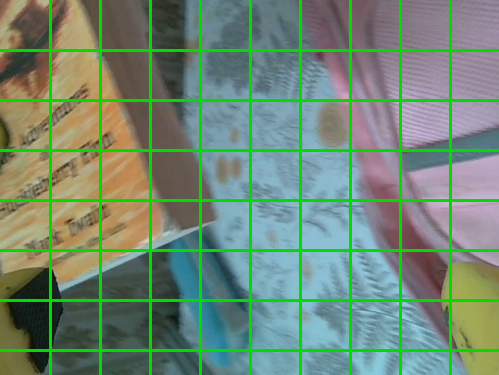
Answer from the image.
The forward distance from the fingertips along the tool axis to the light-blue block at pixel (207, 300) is 25.2 cm.
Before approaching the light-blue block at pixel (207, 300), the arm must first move 4.2 cm left and 28.6 cm down.
